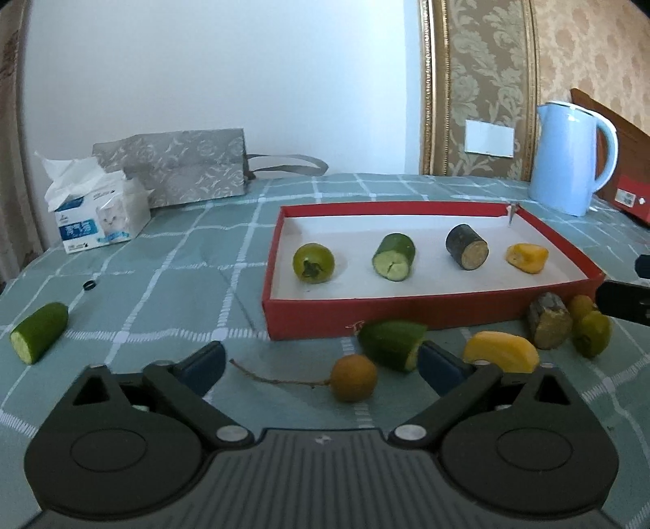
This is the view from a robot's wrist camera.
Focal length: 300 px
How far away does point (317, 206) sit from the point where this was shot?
35.0 centimeters.
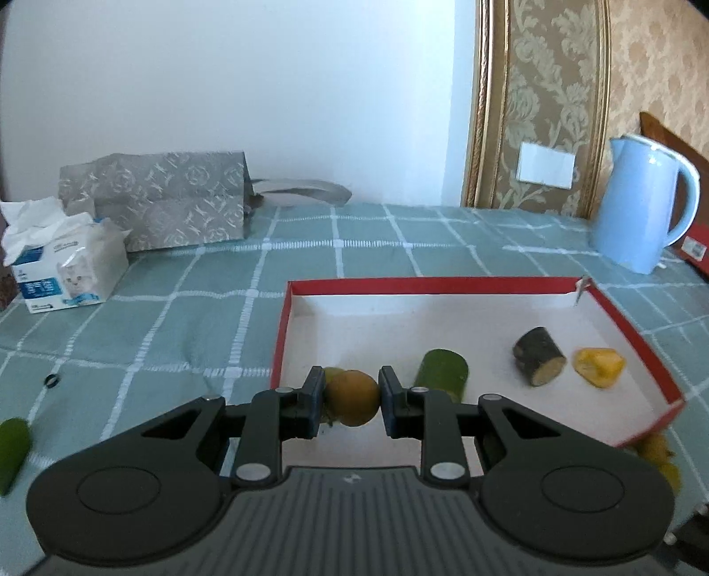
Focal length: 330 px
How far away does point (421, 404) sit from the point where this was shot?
10.3 centimeters.
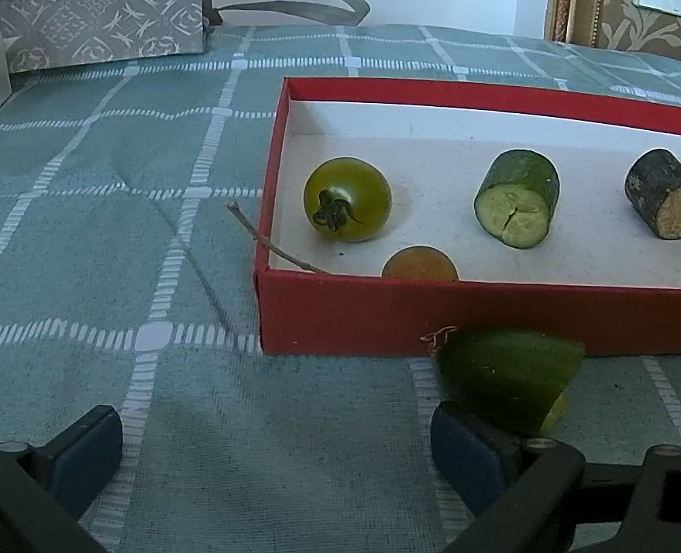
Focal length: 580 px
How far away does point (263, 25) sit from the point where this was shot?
56.1 centimeters.
